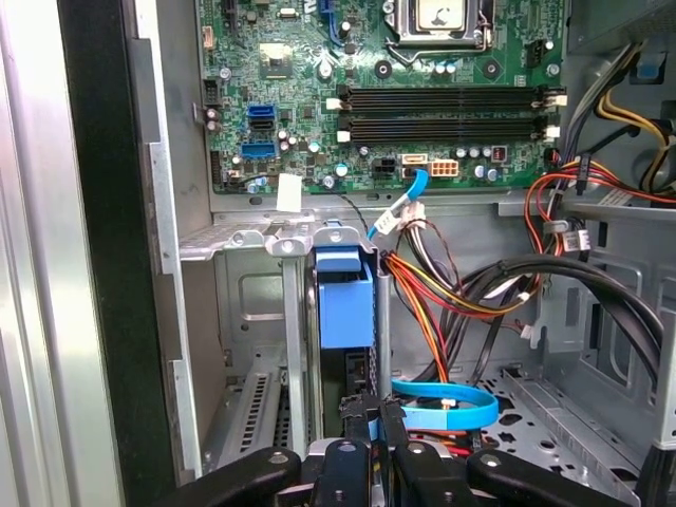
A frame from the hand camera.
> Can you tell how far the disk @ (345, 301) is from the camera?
about 6.5 in
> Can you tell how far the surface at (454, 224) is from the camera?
about 12.5 in
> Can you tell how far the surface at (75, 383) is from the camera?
about 5.7 in
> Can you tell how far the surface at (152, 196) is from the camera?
about 5.6 in
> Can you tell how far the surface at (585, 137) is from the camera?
about 12.2 in
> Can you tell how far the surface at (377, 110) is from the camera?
about 11.2 in
